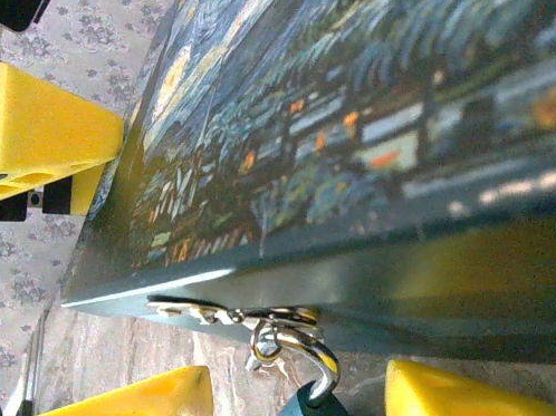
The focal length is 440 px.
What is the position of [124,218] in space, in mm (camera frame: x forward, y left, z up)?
(106, 37, -2)

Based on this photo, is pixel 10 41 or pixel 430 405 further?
pixel 10 41

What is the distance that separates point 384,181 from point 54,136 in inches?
5.32

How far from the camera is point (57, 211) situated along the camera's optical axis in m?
0.216

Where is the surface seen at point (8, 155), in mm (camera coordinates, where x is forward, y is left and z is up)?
(135, 82, 16)

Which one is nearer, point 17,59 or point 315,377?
point 315,377

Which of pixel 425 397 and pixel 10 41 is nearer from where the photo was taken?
pixel 425 397

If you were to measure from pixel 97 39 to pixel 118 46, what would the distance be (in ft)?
0.097

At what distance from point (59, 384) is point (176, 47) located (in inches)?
15.95

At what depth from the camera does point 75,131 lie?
145 mm

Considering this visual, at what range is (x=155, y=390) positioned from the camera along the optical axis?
7.8cm

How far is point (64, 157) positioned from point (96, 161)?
1.0 cm

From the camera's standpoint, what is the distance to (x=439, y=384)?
3.04 inches

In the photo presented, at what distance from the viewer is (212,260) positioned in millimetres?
56

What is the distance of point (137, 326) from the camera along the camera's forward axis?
0.988 ft

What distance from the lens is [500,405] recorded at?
2.71 inches

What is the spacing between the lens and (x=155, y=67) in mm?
155
